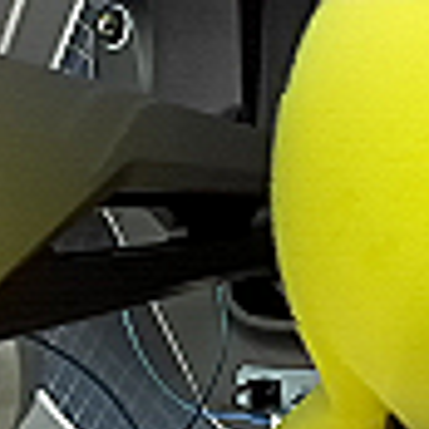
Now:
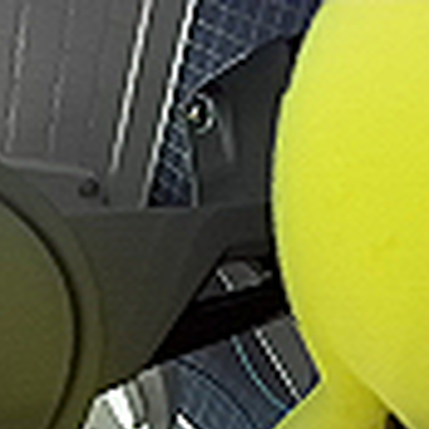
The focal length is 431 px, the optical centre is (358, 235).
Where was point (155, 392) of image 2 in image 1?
[5, 370]
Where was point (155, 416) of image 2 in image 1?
[1, 400]
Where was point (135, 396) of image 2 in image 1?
out of view
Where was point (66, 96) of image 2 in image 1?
out of view
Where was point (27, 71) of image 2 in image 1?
out of view
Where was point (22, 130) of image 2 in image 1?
out of view
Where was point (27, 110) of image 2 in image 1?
out of view
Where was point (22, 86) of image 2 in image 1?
out of view
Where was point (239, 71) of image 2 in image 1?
out of view
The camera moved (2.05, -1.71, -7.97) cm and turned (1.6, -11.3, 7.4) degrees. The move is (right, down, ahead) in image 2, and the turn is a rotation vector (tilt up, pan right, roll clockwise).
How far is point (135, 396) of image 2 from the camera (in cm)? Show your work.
Match in image 1: out of view, so can't triangulate
Estimated depth ≈ 64.7 cm
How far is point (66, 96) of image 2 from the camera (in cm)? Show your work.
Match in image 1: out of view, so can't triangulate
Estimated depth ≈ 98.3 cm
